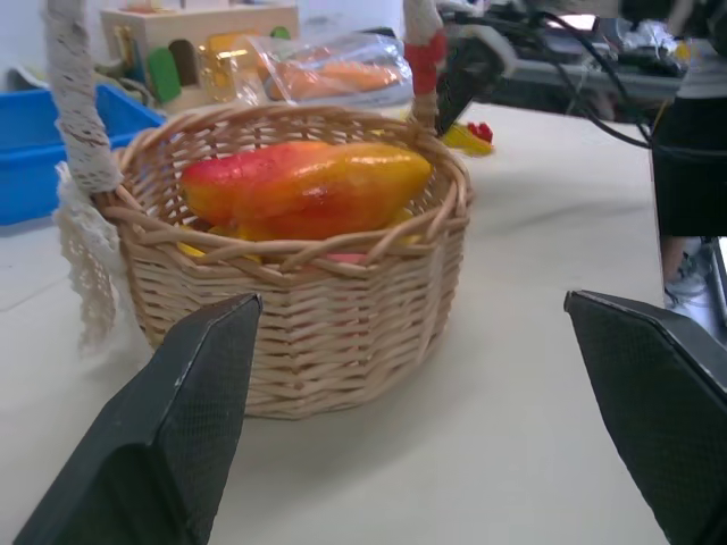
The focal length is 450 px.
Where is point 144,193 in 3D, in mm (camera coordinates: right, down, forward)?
(-130, -48, 266)

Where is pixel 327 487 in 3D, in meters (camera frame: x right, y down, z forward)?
(-0.016, 0.097, 0.203)

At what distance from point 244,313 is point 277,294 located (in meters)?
0.082

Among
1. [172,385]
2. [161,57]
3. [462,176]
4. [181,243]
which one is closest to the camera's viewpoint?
[172,385]

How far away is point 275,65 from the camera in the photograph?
26.80 inches

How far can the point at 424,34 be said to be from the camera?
236 mm

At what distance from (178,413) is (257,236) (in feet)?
0.617

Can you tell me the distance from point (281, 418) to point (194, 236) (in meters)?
0.109

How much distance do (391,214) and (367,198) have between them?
2.0 centimetres

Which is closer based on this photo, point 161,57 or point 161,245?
point 161,245

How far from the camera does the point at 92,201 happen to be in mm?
176

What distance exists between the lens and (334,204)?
0.236 m

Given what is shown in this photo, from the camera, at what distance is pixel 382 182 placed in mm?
242

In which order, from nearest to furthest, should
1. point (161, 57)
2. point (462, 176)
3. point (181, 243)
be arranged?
1. point (181, 243)
2. point (462, 176)
3. point (161, 57)

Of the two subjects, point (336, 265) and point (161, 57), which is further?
point (161, 57)

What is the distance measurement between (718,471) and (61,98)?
0.199m

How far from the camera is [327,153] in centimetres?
24.6

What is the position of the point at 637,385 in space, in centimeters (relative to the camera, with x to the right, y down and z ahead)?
(4.6, 1.9, 7.5)

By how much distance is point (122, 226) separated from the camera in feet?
0.580

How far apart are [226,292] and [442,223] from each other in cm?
9.9

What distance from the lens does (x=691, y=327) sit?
0.071m

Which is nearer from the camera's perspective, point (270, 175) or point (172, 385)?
point (172, 385)

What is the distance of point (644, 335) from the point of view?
0.073m
